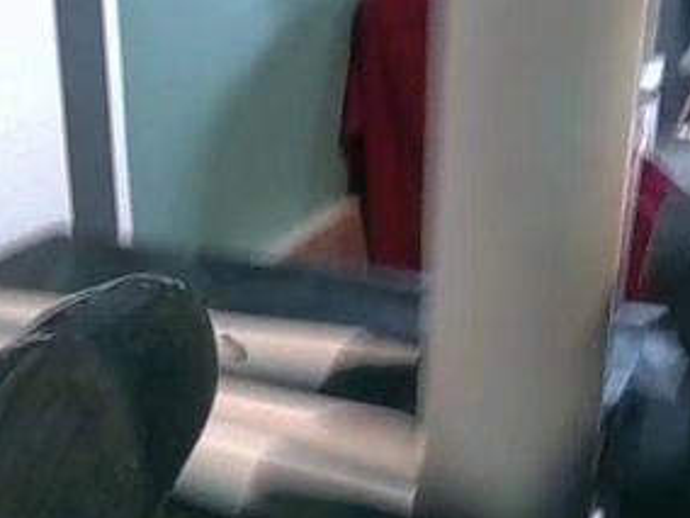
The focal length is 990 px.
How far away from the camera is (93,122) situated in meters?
0.976

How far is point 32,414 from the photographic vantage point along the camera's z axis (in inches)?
2.88

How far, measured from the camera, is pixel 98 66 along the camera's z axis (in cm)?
97.1

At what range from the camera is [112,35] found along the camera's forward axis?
98.7 cm

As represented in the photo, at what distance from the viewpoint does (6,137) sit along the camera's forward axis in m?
0.879

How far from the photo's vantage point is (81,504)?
0.240 ft

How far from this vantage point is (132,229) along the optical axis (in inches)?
41.15

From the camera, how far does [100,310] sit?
0.296 ft

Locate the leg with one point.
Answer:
[564,64]
